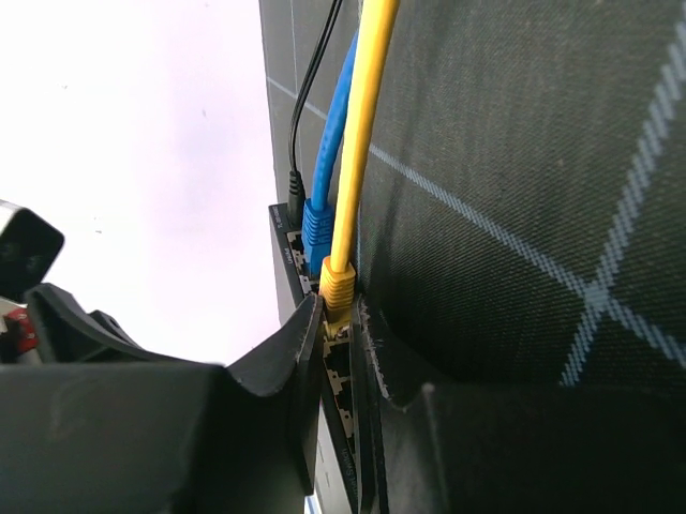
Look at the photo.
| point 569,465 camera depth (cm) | 3 |
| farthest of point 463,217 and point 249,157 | point 249,157 |
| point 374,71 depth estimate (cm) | 8 |
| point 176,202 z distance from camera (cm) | 41 |
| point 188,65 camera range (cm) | 36 |
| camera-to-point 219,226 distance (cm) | 43 |
